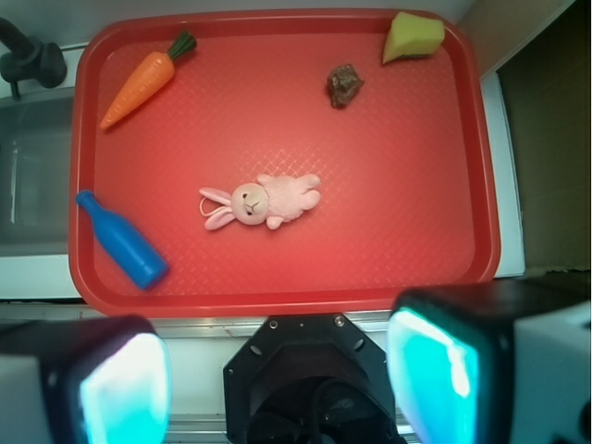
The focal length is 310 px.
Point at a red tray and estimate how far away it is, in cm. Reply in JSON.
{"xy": [407, 185], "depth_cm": 30.7}
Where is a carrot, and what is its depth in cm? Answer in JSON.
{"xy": [143, 78], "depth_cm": 29.1}
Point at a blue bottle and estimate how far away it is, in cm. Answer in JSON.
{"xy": [121, 242], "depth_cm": 27.0}
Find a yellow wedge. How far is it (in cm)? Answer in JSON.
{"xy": [413, 38], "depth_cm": 29.6}
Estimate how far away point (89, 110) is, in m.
0.299
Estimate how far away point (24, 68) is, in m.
0.279
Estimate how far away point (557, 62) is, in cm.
24.3
